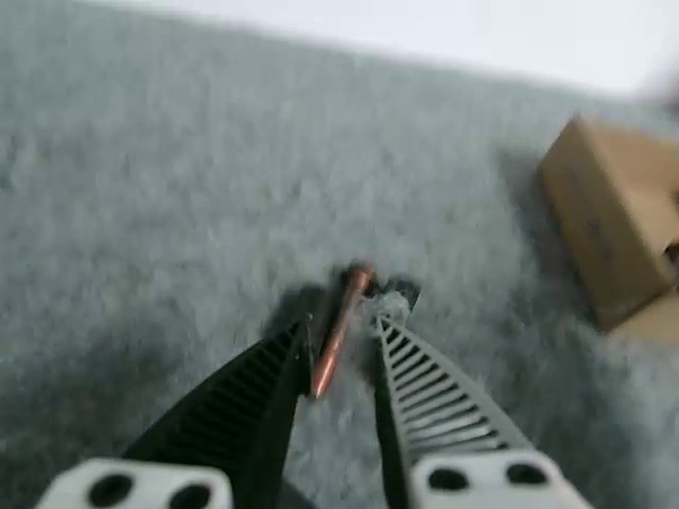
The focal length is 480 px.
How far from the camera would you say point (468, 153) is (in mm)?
358

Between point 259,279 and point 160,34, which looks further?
point 160,34

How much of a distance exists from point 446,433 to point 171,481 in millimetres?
46

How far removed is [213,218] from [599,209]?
0.732 ft

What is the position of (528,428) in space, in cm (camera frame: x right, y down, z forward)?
(8.5, 7.8, 21.4)

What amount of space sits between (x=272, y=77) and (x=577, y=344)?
0.274m

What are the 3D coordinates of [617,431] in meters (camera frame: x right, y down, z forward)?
(0.131, 0.083, 0.225)

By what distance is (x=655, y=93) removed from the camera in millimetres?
510

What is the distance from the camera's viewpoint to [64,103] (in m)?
0.285

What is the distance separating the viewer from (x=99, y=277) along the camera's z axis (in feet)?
0.702

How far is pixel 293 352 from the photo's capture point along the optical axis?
0.115 m

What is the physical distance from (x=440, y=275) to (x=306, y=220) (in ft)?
0.267

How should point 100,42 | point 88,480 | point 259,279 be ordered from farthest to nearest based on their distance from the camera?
point 100,42
point 259,279
point 88,480

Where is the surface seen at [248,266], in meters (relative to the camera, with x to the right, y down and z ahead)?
(-0.045, 0.006, 0.238)

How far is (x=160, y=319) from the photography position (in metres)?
0.208

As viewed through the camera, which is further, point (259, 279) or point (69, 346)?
point (259, 279)

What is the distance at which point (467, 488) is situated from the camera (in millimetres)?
72

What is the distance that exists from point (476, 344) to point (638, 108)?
0.406 m

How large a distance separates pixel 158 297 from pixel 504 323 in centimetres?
17.3

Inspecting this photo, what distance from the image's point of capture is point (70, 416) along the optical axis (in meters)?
0.174

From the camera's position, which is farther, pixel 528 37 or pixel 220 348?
pixel 528 37

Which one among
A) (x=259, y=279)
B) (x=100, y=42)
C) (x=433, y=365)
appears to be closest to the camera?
(x=433, y=365)

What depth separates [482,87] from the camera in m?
0.437
